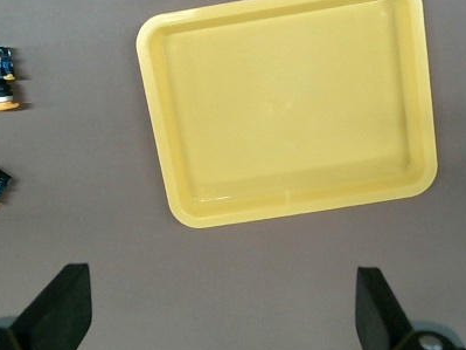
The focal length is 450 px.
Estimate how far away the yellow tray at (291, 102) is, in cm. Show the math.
Actual size ~ 33.1 cm
Opposite edges: (153, 127), (428, 81)
Apparent size = sqrt((428 - 153)**2 + (127 - 81)**2) = 279 px
Depth = focal length * actual size / apparent size = 450 * 33.1 / 279 = 53.4 cm
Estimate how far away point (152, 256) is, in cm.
60.4
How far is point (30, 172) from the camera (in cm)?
58.6
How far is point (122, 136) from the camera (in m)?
0.575
